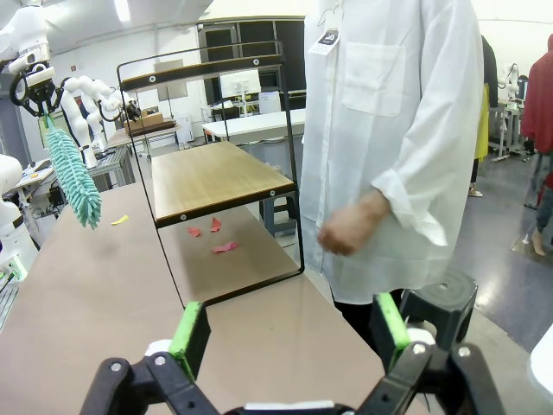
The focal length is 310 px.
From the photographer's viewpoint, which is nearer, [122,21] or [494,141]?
[494,141]

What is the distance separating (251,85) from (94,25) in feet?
10.118

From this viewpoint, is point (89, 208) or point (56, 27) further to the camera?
point (56, 27)

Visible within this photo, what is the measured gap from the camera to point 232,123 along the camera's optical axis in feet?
7.236

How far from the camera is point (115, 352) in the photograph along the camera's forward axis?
1.256ft

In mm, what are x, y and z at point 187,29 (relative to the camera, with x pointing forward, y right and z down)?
(5132, -1743, -3615)

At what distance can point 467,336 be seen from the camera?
118.6 cm

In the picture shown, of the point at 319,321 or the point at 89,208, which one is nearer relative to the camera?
the point at 319,321

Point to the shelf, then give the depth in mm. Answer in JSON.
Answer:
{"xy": [212, 177], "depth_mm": 516}

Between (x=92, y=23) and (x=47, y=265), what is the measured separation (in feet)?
17.158

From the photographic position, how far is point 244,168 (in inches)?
21.27

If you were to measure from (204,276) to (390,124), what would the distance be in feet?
1.361

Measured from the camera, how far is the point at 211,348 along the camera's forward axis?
0.388 metres

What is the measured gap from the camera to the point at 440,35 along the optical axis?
351 millimetres

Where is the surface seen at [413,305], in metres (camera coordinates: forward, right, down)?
(0.990, 0.481, 0.316)

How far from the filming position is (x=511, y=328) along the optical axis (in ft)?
3.763

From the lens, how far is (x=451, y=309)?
89.8 centimetres

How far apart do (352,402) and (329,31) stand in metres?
0.603
